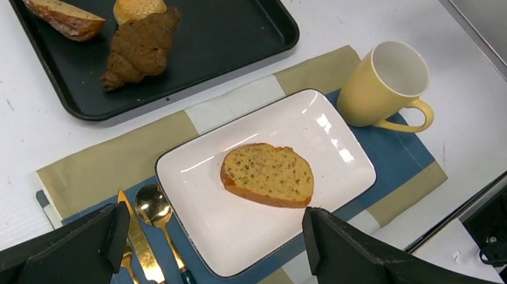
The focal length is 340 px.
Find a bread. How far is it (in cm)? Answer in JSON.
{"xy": [261, 172], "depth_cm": 39.2}
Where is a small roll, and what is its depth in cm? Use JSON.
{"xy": [137, 2], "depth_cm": 42.7}
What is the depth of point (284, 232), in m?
0.39
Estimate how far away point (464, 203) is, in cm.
48.9
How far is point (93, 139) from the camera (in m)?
0.39
